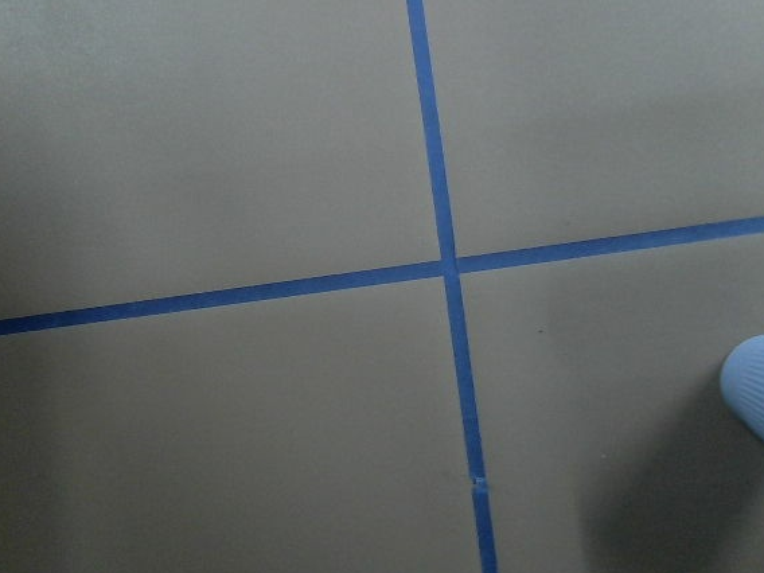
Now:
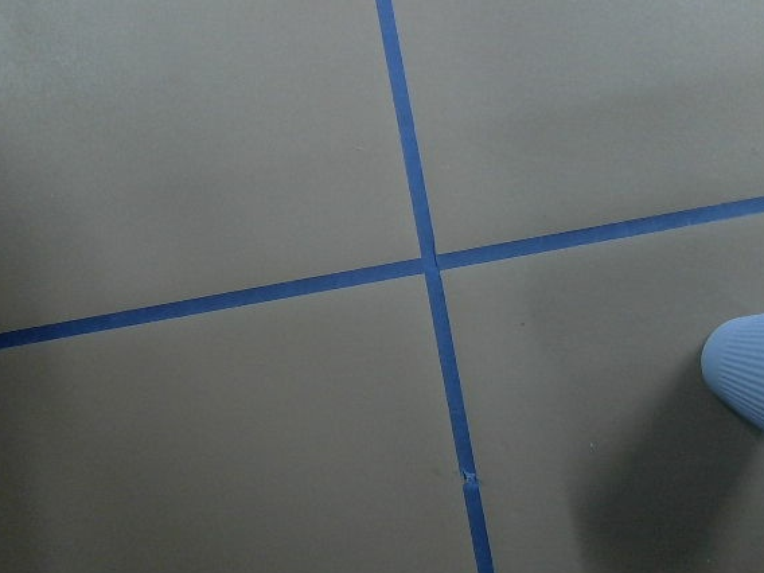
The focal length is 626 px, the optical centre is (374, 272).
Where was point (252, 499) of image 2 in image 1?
[263, 491]
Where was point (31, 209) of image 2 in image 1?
[56, 195]
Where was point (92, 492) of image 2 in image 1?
[108, 476]
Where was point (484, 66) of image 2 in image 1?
[514, 67]
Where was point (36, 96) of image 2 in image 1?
[64, 83]
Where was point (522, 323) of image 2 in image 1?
[539, 330]
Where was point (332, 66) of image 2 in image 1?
[359, 62]
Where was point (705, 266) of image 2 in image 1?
[730, 282]
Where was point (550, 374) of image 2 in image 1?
[565, 383]
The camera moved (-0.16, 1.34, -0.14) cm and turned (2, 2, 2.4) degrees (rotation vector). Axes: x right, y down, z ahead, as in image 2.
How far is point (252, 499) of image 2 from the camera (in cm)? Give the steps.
Match in image 1: (263, 491)
Lens distortion: small
Corrected for the turn = (263, 491) rotated by (-2, -2, -2.4) degrees = (249, 522)
Disparity in y = 522 - 499 = 23 px
Pixels from centre = 522 - 272 = 250 px
Depth = (focal length * move down - pixels from centre * move ahead) / disparity = (626 * 1.34 - 250 * (-0.14)) / 23 = (838.84 - (-35)) / 23 = 873.84 / 23 = 38.0 cm
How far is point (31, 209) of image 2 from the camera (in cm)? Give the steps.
Match in image 1: (56, 195)
Lens distortion: small
Corrected for the turn = (56, 195) rotated by (-2, -2, -2.4) degrees = (27, 230)
Disparity in y = 230 - 209 = 21 px
Pixels from centre = 230 - 272 = -42 px
Depth = (focal length * move down - pixels from centre * move ahead) / disparity = (626 * 1.34 - (-42) * (-0.14)) / 21 = (838.84 - 5.88) / 21 = 832.96 / 21 = 39.7 cm
